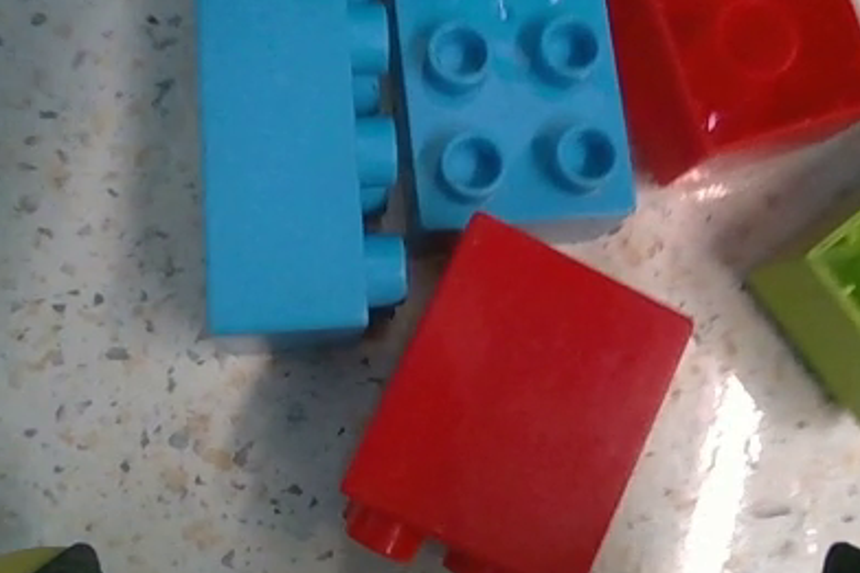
Question: Let me know the depth of the blue lego at pixel (292, 23). [millimeters]
Answer: 108 mm

Question: How much jaw opening does the red lego at pixel (499, 451) require, in millimeters?
Answer: 31 mm

Question: How long is the red lego at pixel (499, 451) from one end to the other, in millimeters?
Answer: 44 mm

